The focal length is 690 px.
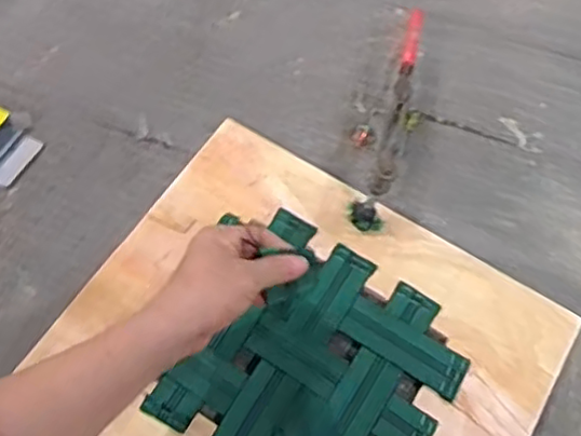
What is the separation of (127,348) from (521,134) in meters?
0.591

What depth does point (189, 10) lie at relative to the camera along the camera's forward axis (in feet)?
3.080

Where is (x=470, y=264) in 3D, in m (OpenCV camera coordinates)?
(0.189, 0.048, 0.768)

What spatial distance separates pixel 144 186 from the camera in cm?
78.2

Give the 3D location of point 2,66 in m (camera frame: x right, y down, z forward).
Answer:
(-0.374, -0.196, 0.852)

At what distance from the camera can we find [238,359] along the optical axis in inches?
26.88

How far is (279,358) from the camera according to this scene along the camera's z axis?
2.264 feet

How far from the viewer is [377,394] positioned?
2.250ft

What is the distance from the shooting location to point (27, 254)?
2.406 feet

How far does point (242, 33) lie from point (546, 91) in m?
0.408

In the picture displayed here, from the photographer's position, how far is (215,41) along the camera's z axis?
0.920 metres

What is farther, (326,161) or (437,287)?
(326,161)

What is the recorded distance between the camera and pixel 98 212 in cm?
76.3

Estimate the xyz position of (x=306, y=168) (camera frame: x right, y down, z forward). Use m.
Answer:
(0.017, -0.058, 0.805)

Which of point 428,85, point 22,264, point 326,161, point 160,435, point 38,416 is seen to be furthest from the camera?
point 428,85

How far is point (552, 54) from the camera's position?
967 millimetres

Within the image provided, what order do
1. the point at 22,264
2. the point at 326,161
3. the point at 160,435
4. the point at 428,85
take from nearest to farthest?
the point at 160,435 → the point at 22,264 → the point at 326,161 → the point at 428,85

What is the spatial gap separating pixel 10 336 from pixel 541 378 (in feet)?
1.718

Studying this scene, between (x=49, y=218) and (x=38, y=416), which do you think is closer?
(x=38, y=416)

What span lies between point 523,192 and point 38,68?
61.9cm

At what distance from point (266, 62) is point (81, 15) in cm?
26.5

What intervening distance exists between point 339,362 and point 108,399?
0.259 meters

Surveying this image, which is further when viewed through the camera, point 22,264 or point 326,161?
point 326,161
